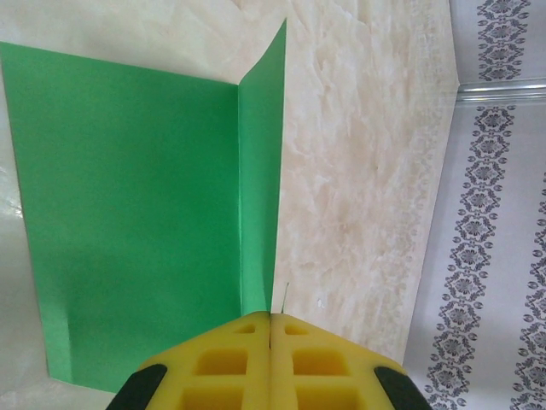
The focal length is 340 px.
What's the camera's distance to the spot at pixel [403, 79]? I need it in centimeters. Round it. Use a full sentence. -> The spot at pixel [403, 79] is at a depth of 38 centimeters.
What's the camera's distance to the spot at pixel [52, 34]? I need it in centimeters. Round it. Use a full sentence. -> The spot at pixel [52, 34] is at a depth of 10 centimeters.
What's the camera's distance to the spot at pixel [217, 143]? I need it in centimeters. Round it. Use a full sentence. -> The spot at pixel [217, 143] is at a depth of 15 centimeters.
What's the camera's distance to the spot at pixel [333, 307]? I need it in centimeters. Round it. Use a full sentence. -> The spot at pixel [333, 307] is at a depth of 30 centimeters.
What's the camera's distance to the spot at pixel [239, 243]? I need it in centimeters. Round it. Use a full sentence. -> The spot at pixel [239, 243] is at a depth of 16 centimeters.
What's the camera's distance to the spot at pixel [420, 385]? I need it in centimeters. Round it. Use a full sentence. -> The spot at pixel [420, 385] is at a depth of 65 centimeters.
